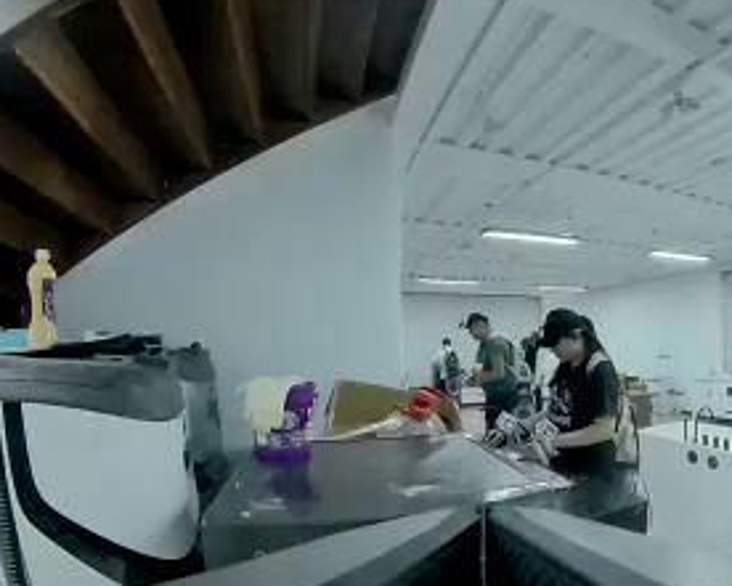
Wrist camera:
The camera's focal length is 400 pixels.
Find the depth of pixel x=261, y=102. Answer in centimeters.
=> 182.7 centimeters
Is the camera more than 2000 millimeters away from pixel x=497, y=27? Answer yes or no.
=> no
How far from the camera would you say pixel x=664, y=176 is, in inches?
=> 112.3 inches
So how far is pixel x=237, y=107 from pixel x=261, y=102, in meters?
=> 0.167 meters
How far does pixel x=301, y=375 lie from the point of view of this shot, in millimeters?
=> 1971 millimeters
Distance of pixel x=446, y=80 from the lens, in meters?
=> 1.859 meters
